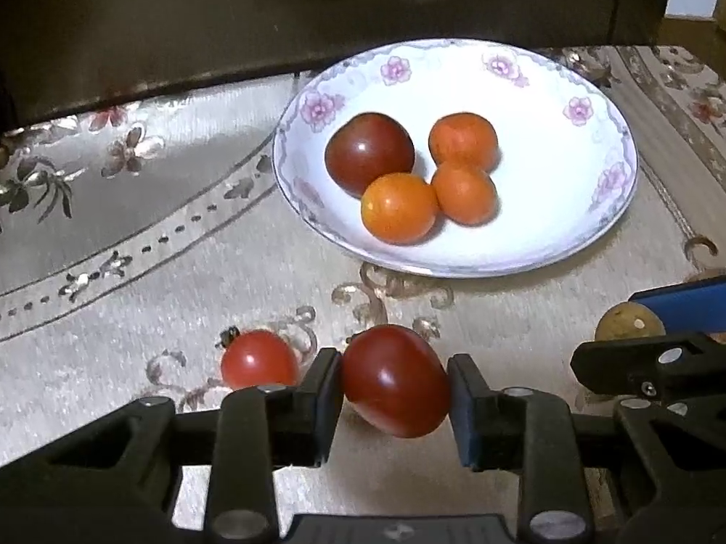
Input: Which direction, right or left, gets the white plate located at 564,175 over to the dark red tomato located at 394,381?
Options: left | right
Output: left
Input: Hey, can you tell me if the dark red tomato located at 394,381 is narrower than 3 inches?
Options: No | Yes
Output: Yes
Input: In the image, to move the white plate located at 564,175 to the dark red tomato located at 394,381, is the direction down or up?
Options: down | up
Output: down
